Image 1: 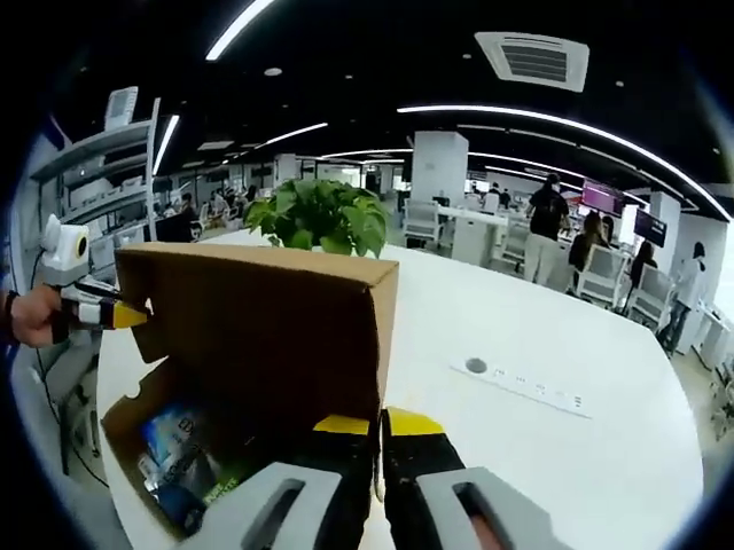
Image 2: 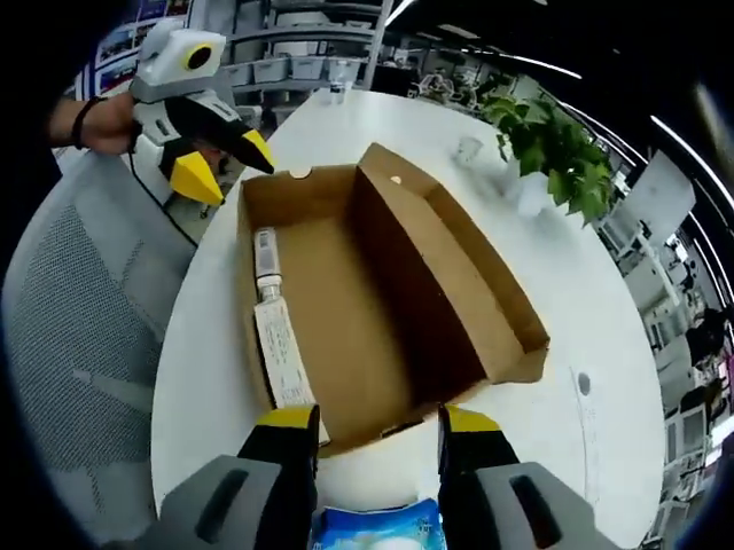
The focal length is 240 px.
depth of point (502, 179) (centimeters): 53
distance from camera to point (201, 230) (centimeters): 122
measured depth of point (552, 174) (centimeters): 35
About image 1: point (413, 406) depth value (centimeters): 32
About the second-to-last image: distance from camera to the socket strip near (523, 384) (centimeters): 34
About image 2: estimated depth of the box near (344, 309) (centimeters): 26
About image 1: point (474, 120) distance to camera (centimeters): 379
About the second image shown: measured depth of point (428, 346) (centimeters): 23
